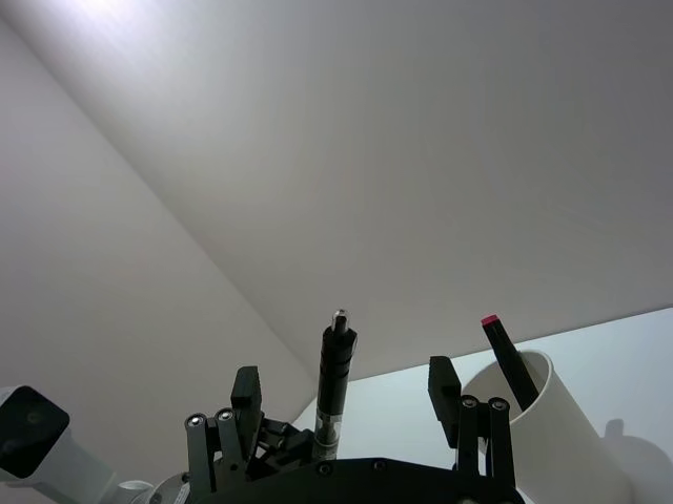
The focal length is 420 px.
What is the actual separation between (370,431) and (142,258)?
1.843 feet

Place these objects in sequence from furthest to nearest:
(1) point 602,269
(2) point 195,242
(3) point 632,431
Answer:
(2) point 195,242, (1) point 602,269, (3) point 632,431

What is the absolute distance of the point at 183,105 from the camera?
723mm

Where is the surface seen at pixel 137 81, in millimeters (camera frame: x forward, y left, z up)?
(757, 361, 317)

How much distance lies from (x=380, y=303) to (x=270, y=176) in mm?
288

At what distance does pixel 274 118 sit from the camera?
617 mm

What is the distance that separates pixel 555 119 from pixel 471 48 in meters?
0.107

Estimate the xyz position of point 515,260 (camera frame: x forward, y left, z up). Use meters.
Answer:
(0.515, -0.228, -0.010)

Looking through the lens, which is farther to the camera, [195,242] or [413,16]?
[195,242]

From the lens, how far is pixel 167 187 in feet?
3.039

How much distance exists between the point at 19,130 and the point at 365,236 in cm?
69.1

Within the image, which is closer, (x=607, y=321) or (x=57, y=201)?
(x=607, y=321)

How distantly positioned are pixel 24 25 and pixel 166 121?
0.430 meters

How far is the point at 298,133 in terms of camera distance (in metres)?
0.609

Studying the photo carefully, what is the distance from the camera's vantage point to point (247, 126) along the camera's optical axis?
0.660 meters

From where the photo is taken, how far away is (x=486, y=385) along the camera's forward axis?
35.4 cm

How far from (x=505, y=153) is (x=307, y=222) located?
1.157ft

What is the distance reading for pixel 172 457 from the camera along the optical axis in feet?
2.534

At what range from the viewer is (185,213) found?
951mm

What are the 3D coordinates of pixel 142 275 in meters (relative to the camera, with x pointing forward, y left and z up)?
(0.840, 0.388, -0.047)

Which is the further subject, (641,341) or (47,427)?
(641,341)

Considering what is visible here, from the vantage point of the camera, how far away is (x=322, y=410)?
0.561ft

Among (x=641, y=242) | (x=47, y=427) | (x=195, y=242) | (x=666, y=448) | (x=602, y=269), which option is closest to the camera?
(x=47, y=427)
